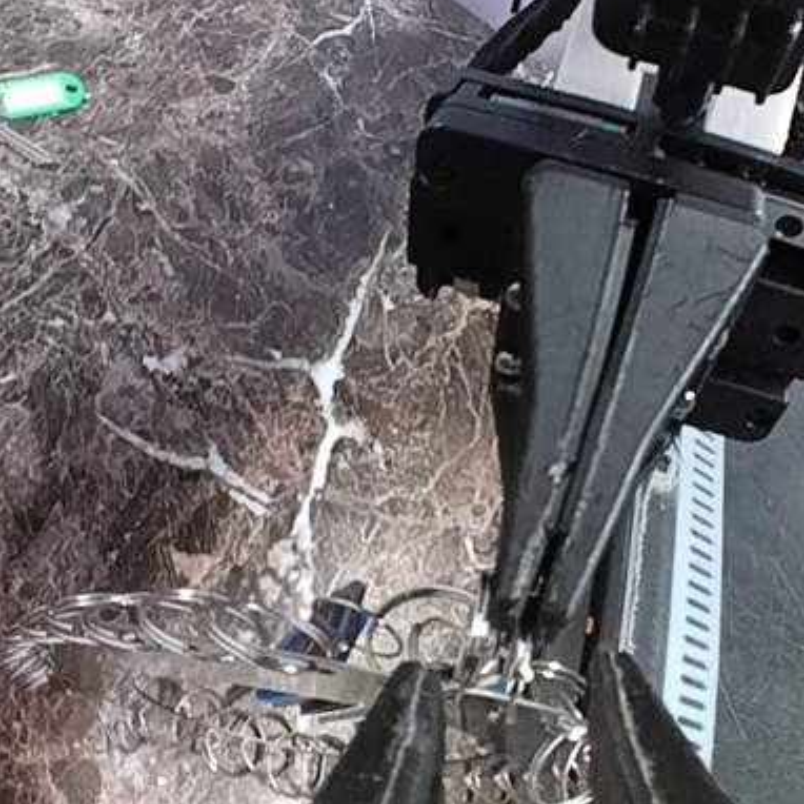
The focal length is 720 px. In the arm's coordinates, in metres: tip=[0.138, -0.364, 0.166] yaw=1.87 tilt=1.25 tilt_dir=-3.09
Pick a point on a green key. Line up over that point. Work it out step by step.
Green key: pixel (38, 95)
Where the gripper would land: (226, 756)
Gap right in the image ≈ -0.158 m
Gap up in the image ≈ 0.236 m
Image right, in the arm's axes = (cos(yaw), sin(yaw)) = (cos(1.87), sin(1.87)) = (-0.295, 0.956)
Image up, in the arm's axes = (-sin(yaw), cos(yaw)) = (-0.956, -0.295)
Move = gap right * image right + gap up * image up = -0.158 * (-0.295, 0.956) + 0.236 * (-0.956, -0.295) = (-0.179, -0.221) m
New position = tip + move = (0.138, -0.364) + (-0.179, -0.221) = (-0.041, -0.585) m
Distance to move = sqrt((-0.179)^2 + (-0.221)^2) = 0.284 m
Lined up to begin with (within 0.02 m)? 0.284 >= 0.02, so no
